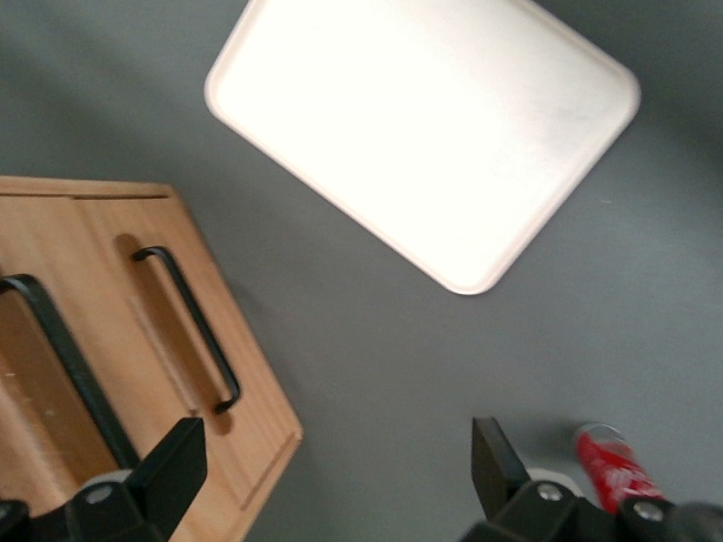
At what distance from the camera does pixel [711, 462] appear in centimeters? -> 48.3
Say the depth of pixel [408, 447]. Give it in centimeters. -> 54.5
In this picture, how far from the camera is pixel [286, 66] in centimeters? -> 48.8
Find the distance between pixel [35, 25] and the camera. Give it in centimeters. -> 53.4
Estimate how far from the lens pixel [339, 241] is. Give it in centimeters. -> 51.4
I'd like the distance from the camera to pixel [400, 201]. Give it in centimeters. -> 49.2
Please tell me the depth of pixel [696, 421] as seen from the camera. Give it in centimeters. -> 47.8
